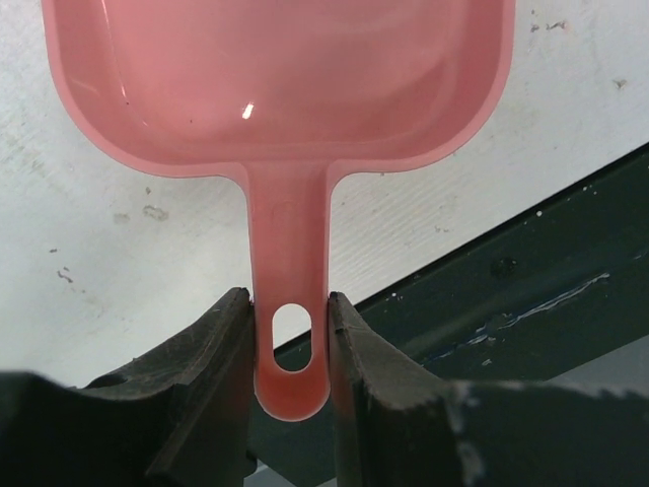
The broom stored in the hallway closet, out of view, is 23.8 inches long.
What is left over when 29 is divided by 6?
A remainder of 5
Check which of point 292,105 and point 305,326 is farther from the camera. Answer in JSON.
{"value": "point 305,326"}
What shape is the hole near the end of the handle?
A rounded, elongated oval
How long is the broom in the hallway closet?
The broom is 23.8 inches long.
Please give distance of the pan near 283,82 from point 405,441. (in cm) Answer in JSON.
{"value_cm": 12.2}
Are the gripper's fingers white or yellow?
Black
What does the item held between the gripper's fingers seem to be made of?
Smooth, glossy plastic
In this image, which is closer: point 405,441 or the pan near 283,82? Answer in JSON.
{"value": "point 405,441"}
